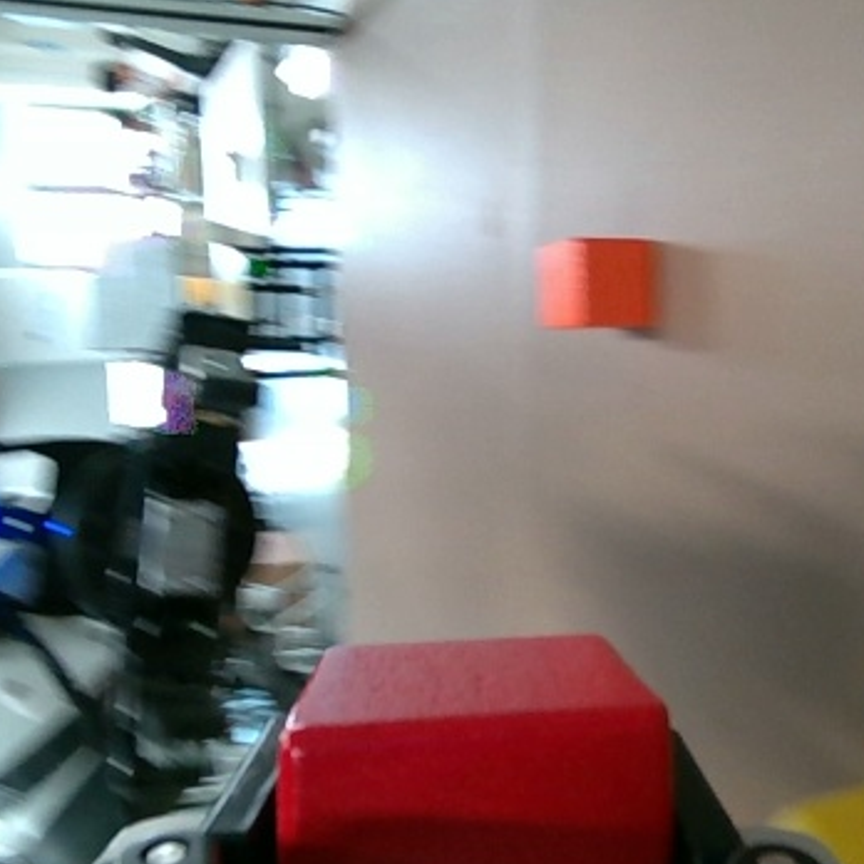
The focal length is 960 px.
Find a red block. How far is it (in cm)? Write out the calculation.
Pixel: (480, 805)
Edges: (281, 825), (671, 825)
Size in the image = 671 - 281 = 390 px
Actual size ~ 5.1 cm
Depth = focal length * actual size / size in the image = 960 * 5.1 / 390 = 12.6 cm
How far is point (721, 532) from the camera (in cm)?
49.1
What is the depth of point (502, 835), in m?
0.13
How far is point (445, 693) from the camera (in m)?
0.14
